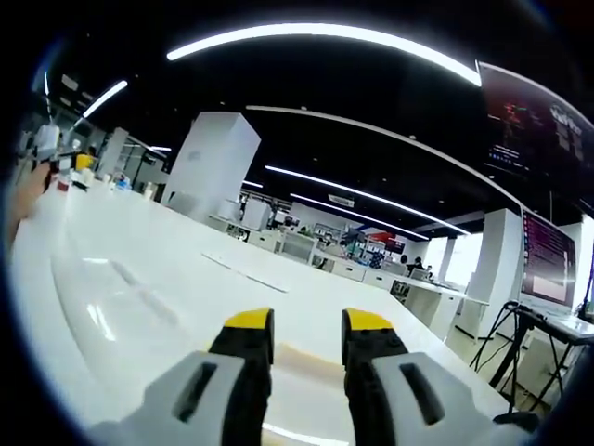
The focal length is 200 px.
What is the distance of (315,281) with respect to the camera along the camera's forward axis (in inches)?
29.62

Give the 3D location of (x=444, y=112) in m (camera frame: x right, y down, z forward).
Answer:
(1.663, -1.374, 1.647)

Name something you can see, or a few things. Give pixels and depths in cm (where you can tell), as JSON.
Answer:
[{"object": "storage box lid", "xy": [122, 297]}, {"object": "pale tan strip", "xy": [299, 359], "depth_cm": 21.5}]

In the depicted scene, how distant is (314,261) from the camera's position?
2729 millimetres

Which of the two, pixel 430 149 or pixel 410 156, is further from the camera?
pixel 410 156

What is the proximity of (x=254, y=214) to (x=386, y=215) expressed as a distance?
11.418 ft

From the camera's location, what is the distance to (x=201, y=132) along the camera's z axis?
10.005 feet

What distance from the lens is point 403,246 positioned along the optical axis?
4.70 meters

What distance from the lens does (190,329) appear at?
18.7 centimetres

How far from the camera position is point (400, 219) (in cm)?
479.3

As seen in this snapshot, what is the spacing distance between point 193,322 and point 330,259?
235.4cm

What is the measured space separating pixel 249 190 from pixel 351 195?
2778 mm

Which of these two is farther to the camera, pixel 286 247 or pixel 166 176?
pixel 166 176

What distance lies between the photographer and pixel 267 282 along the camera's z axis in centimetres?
52.5

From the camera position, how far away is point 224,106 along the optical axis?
293.4 cm

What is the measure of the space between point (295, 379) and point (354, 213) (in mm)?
4890

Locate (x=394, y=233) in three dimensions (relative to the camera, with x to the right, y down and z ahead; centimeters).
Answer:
(231.3, 20.9, 481.8)

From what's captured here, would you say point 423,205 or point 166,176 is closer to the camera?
point 166,176
